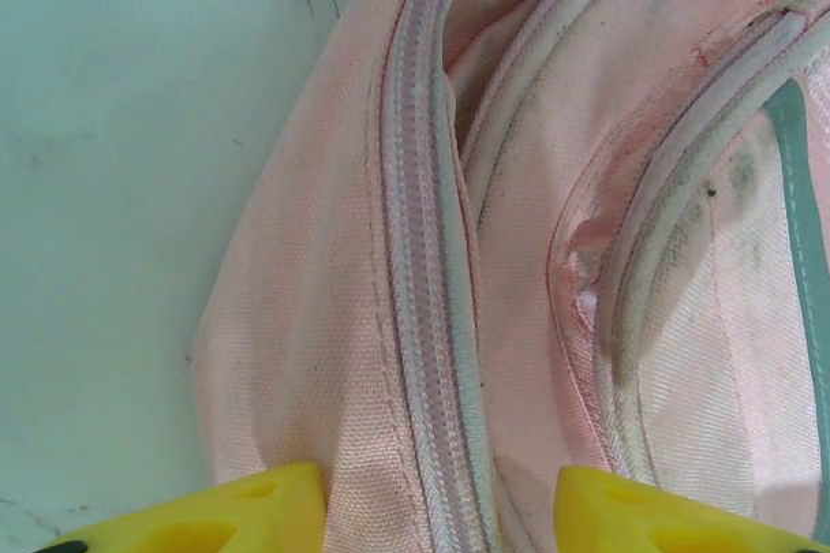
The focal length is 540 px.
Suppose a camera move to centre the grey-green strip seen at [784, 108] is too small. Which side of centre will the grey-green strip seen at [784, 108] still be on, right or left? right
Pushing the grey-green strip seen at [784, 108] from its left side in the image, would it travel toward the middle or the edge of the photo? the edge
